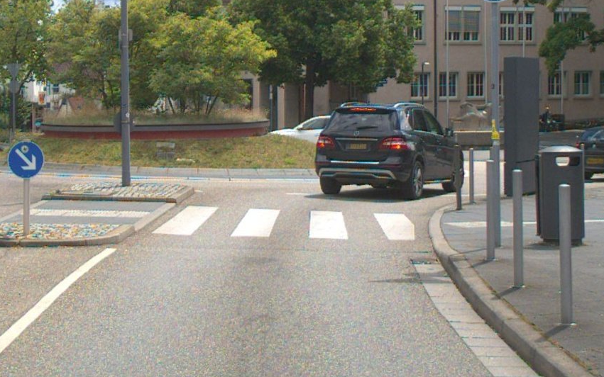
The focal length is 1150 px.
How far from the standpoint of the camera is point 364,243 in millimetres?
14113

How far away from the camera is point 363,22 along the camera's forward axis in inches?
2182

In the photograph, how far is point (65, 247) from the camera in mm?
12682

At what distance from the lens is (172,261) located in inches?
467

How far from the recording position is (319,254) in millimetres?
12808

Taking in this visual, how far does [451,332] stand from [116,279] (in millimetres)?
3402

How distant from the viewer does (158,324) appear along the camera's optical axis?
28.1 ft

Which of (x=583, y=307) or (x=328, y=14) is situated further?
(x=328, y=14)

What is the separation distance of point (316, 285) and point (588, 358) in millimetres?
3854

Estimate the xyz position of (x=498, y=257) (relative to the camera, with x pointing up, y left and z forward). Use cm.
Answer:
(-64, -190, 1142)

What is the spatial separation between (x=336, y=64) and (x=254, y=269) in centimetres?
4475

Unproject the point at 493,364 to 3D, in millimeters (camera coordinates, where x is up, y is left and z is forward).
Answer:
(-1059, -1205, 7448)

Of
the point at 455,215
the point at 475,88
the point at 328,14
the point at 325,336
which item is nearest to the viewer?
the point at 325,336

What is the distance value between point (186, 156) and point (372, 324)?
22060 mm

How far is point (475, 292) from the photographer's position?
998 cm

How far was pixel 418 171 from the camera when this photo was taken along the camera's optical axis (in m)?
22.1

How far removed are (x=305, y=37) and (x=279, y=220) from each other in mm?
39571

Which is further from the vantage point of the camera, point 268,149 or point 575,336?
point 268,149

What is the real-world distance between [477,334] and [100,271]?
4131 mm

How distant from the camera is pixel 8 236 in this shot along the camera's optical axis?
12.8m

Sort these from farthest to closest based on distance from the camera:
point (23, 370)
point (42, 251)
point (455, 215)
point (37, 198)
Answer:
point (37, 198) > point (455, 215) > point (42, 251) > point (23, 370)

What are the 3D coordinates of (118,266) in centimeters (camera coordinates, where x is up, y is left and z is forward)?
(-74, 181, 1127)
